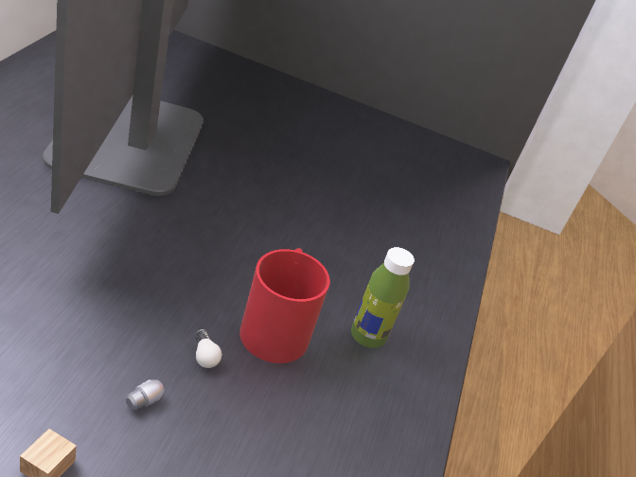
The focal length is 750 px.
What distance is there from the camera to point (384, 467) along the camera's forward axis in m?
0.744

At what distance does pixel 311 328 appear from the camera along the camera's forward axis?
80.5 cm

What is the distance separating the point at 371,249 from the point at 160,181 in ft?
0.956

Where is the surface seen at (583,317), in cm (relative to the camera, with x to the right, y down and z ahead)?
(91.8, 27.4, 255.5)

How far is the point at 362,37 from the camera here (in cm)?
124.7

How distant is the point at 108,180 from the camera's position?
97.0cm

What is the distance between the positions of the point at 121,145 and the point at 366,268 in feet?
1.221

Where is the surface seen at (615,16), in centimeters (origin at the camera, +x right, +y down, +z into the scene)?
(97.3, -72.6, 240.9)

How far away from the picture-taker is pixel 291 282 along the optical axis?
84.0 cm

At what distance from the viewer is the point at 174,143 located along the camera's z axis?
41.89 inches

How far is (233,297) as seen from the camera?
0.874m

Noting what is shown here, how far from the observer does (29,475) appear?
2.133 ft

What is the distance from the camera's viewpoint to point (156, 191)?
97.5cm

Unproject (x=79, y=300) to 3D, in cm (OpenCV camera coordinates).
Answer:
(-25.4, 6.6, 81.6)

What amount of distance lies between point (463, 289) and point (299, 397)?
30.9cm

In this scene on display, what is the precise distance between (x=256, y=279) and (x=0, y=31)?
61.7cm

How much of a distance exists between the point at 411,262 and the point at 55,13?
77.2cm

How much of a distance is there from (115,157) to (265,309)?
1.194ft

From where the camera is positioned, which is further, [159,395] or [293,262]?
[293,262]
